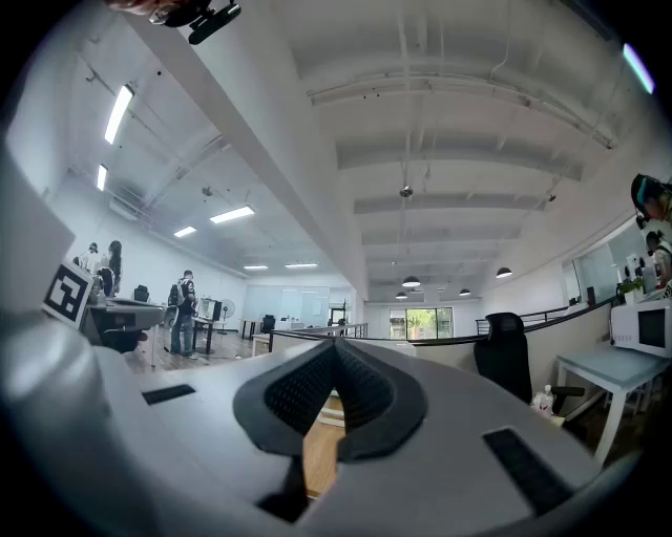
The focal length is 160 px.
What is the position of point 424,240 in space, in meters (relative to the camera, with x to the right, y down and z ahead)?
(2.620, -0.673, 4.341)

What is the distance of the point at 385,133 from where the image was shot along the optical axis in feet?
6.341

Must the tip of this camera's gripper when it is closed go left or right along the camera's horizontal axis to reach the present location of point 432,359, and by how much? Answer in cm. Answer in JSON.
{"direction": "right", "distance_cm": 58.6}

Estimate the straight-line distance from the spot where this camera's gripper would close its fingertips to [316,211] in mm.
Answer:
1759

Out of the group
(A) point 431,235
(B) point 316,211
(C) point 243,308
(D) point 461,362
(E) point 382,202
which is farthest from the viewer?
(C) point 243,308

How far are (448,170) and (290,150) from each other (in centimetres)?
288.1

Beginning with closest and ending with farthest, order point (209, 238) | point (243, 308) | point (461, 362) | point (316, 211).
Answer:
point (461, 362) < point (316, 211) < point (209, 238) < point (243, 308)

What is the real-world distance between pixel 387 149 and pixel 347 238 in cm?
177.8

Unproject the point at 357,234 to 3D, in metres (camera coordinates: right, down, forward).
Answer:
(0.575, -0.792, 4.270)

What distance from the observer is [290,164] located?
3.882ft

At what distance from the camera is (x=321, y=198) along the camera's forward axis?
73.90 inches

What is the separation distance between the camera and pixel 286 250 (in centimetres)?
609.1

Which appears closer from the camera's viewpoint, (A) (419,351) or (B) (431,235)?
(A) (419,351)

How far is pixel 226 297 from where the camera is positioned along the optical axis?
5.621m

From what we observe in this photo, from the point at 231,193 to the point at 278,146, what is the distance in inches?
118.52

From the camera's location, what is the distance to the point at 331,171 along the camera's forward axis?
2.171 metres

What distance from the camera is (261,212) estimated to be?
152.64 inches

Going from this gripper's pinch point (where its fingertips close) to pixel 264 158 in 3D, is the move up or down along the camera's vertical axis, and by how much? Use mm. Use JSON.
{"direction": "up", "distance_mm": 800}

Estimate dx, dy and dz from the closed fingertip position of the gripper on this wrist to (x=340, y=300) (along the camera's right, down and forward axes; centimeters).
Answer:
(16.0, 128.7, 551.3)

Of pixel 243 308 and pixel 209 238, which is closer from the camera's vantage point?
pixel 209 238

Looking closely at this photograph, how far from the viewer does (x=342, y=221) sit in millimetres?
2841

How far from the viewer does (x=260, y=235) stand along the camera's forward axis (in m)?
4.984

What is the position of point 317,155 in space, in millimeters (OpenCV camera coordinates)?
(-228, -1304, 1702)

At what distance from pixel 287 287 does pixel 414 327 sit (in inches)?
199.69

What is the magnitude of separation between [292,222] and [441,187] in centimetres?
379.9

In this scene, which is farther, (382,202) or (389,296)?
(389,296)

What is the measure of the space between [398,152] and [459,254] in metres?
4.326
